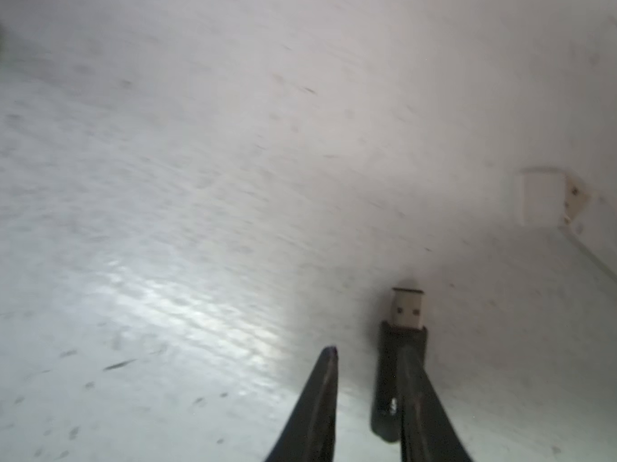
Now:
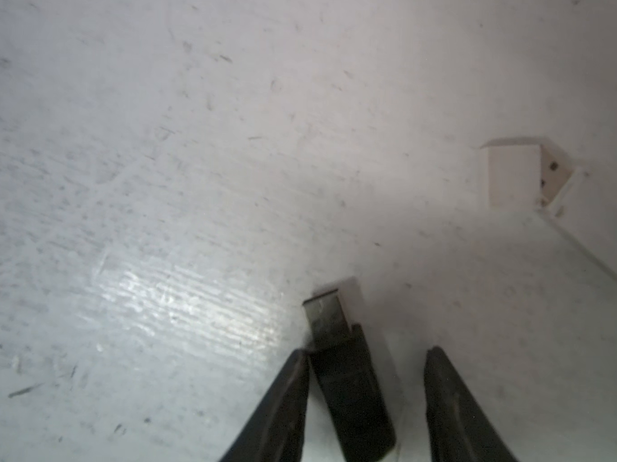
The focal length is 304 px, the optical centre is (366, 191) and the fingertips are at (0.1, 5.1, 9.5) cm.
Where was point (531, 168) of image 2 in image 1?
[557, 193]
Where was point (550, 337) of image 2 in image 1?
[566, 334]
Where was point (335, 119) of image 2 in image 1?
[398, 144]
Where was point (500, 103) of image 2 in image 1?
[530, 138]
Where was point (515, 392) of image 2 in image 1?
[537, 380]
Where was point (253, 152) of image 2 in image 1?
[328, 168]
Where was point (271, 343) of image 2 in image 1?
[335, 330]
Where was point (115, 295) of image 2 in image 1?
[204, 284]
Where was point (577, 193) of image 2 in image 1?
[593, 214]
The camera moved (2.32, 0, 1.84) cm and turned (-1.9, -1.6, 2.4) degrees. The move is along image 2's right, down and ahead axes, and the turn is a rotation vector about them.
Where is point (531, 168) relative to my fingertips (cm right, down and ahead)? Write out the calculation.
In image 1: (557, 193)
Lens distortion: small
Corrected for the turn = (557, 193) rotated by (1.9, 1.6, -2.4) degrees = (569, 175)
Disparity in x = 569 - 531 = 38 px
Pixels from centre = 569 - 366 = 203 px
Depth = (focal length * move right - pixels from centre * move ahead) / disparity = (304 * 2.32 - 203 * 1.84) / 38 = (705.28 - 373.52) / 38 = 331.76 / 38 = 8.7 cm
Right of the camera = (x - centre x) * depth / focal length = (531 - 366) * 8.7 / 304 = 4.7 cm
Down from the camera = (y - centre y) * depth / focal length = (168 - 191) * 8.7 / 304 = -0.7 cm
From the fingertips = (right, down, depth) - fingertips = (4.7, -0.7, 8.7) - (0.1, 5.1, 9.5) = (4.6, -5.8, -0.8) cm
Between the fingers? no
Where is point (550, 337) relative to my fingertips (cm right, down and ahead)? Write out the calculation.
In image 1: (566, 334)
Lens distortion: small
Corrected for the turn = (566, 334) rotated by (1.9, 1.6, -2.4) degrees = (581, 316)
Disparity in x = 581 - 550 = 31 px
Pixels from centre = 581 - 366 = 215 px
Depth = (focal length * move right - pixels from centre * move ahead) / disparity = (304 * 2.32 - 215 * 1.84) / 31 = (705.28 - 395.6) / 31 = 309.68 / 31 = 10.0 cm
Right of the camera ≈ 6.0 cm
Down from the camera ≈ 4.5 cm
From the fingertips = (right, down, depth) - fingertips = (6.0, 4.5, 10.0) - (0.1, 5.1, 9.5) = (5.9, -0.6, 0.5) cm
Between the fingers? no
